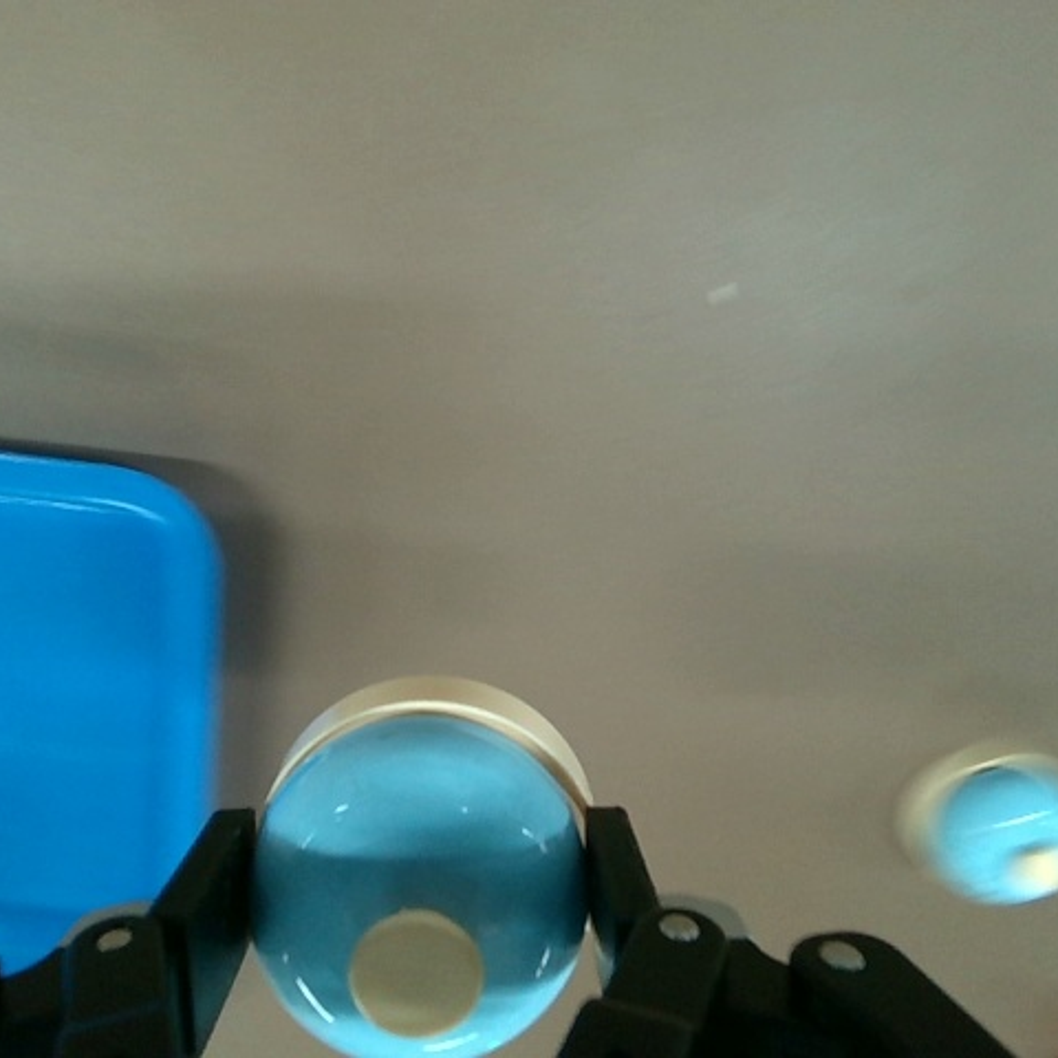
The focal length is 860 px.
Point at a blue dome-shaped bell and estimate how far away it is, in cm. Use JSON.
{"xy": [419, 884], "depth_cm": 12.3}
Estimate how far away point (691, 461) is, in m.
0.330
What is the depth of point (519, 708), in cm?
15.3
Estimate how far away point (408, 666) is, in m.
0.353
